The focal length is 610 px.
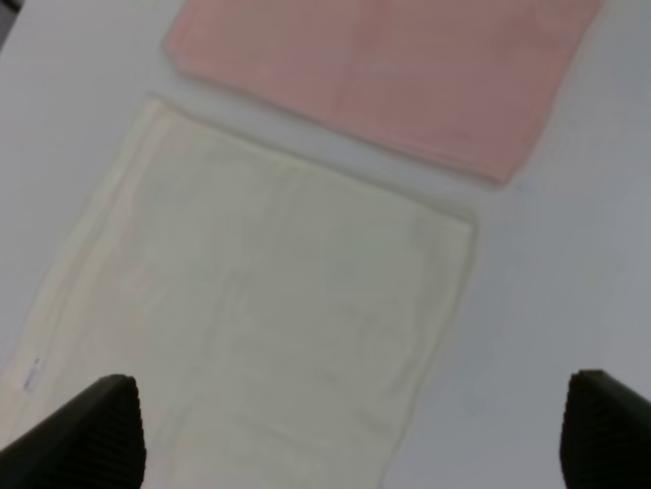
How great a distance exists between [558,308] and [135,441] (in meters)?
0.282

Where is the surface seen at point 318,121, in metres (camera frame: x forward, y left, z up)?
(0.391, 0.008, 0.081)

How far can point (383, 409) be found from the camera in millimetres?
353

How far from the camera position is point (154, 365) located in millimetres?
388

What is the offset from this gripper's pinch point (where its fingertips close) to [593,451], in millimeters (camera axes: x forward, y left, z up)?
(-23, -39, -2)

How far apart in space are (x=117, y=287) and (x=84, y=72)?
0.157 m

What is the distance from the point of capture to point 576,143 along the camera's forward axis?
358mm

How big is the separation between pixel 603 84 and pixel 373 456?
25.1 centimetres

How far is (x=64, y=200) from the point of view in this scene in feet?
1.393

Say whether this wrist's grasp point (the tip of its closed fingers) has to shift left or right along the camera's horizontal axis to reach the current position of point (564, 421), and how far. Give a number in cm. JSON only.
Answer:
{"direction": "right", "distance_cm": 3.7}

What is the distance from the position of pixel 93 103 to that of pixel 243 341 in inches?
7.92

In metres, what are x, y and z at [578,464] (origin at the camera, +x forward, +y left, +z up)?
(0.106, -0.042, -0.037)

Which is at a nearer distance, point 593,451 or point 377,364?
point 593,451

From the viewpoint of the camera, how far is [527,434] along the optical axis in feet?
1.098

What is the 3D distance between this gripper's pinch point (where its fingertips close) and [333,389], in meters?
0.243

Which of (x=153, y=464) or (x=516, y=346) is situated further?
(x=516, y=346)

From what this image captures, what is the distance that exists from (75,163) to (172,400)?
0.580 ft

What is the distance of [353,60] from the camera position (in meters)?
0.389

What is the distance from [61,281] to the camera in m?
0.414

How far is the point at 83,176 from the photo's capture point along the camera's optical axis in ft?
1.392

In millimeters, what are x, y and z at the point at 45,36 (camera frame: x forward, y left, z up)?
(451, 207, 154)

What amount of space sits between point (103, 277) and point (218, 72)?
0.155 m

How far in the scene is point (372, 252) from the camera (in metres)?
0.369

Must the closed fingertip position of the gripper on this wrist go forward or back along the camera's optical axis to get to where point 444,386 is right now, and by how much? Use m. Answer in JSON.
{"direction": "forward", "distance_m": 0.225}

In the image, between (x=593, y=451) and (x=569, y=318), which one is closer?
(x=593, y=451)
